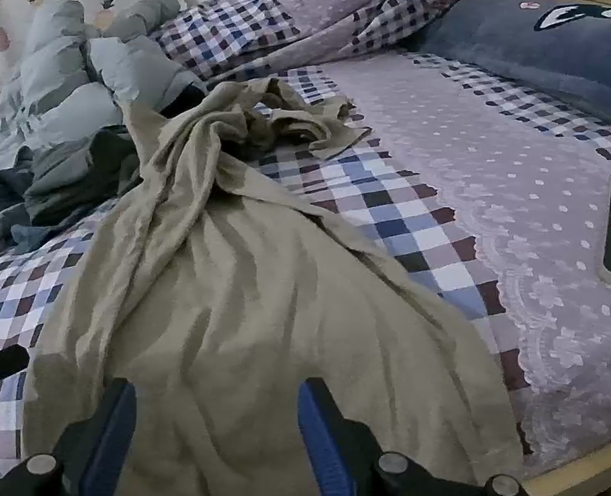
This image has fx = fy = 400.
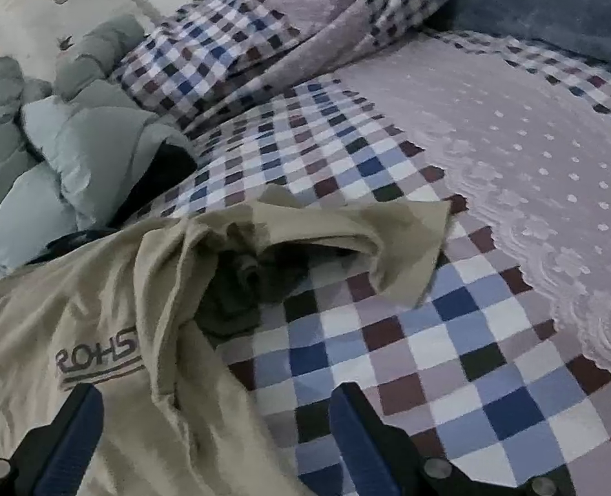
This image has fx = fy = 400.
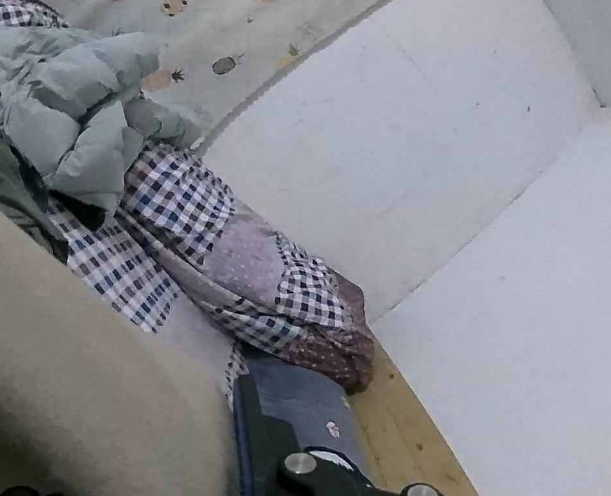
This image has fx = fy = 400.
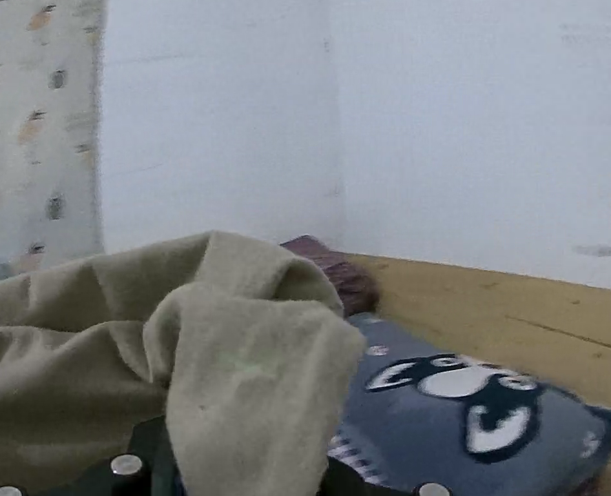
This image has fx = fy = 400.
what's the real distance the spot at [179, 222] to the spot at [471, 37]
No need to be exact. 130 centimetres
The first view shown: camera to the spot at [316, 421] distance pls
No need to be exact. 9 centimetres
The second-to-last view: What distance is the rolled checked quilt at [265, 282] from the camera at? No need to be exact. 114 centimetres
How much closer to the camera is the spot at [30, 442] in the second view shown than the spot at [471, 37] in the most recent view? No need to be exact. 88 centimetres
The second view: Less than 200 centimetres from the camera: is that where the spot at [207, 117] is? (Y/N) Y
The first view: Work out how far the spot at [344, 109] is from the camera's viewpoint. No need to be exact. 61 centimetres
